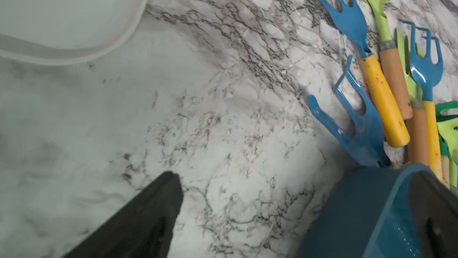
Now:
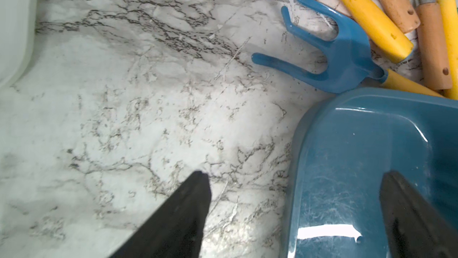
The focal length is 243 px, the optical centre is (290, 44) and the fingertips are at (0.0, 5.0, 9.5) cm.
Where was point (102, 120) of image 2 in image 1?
[171, 128]
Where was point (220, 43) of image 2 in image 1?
[288, 80]
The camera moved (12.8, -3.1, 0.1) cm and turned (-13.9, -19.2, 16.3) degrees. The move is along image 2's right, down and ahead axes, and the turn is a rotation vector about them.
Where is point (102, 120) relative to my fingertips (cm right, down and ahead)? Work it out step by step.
In image 1: (171, 128)
Lens distortion: small
Without the rotation = (171, 128) rotated by (13.9, 19.2, -16.3) degrees = (280, 77)
Disparity in x = 280 − 102 = 178 px
Pixels from centre = 280 − 290 = -10 px
Depth = (focal length × move right − pixels from centre × move ahead) / disparity = (243 × 12.8 − (-10) × 0.1) / 178 = (3110.4 − (-1)) / 178 = 3111.4 / 178 = 17.5 cm
Right of the camera ≈ -13.6 cm
Down from the camera ≈ 5.1 cm
From the fingertips = (right, down, depth) − fingertips = (-13.6, 5.1, 17.5) − (0.0, 5.0, 9.5) = (-13.6, 0.1, 8.0) cm
If I closed now, would that point be between the fingertips? no
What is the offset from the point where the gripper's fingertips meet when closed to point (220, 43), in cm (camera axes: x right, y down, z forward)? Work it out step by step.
In image 1: (288, 80)
Lens distortion: small
Without the rotation = (288, 80) rotated by (13.9, 19.2, -16.3) degrees = (374, 8)
Disparity in x = 374 − 220 = 154 px
Pixels from centre = 374 − 290 = 84 px
Depth = (focal length × move right − pixels from centre × move ahead) / disparity = (243 × 12.8 − 84 × 0.1) / 154 = (3110.4 − 8.4) / 154 = 3102 / 154 = 20.1 cm
Right of the camera = (x − centre x) × depth / focal length = (220 − 290) × 20.1 / 243 = -5.8 cm
Down from the camera = (y − centre y) × depth / focal length = (43 − 44) × 20.1 / 243 = -0.1 cm
From the fingertips = (right, down, depth) − fingertips = (-5.8, -0.1, 20.1) − (0.0, 5.0, 9.5) = (-5.8, -5.1, 10.6) cm
If I closed now, would that point be between the fingertips? no
